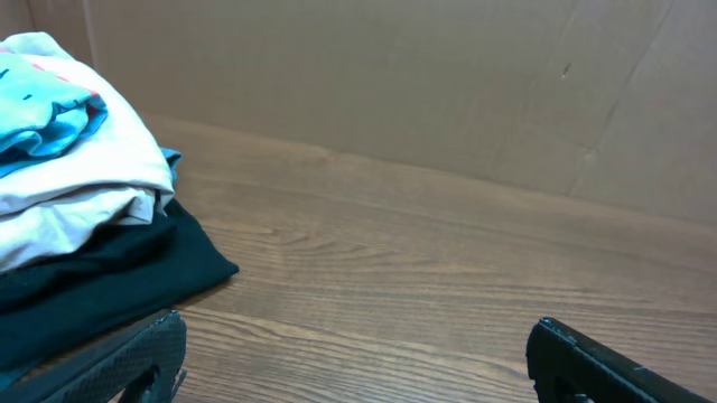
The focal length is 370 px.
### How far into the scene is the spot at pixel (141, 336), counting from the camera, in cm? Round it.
8cm

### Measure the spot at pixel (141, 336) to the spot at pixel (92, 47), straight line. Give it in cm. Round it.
66cm

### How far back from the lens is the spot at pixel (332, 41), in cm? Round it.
54cm

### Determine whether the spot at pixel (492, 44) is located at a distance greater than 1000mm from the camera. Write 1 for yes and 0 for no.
0

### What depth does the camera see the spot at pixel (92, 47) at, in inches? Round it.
22in

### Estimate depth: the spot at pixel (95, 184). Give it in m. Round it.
0.24m

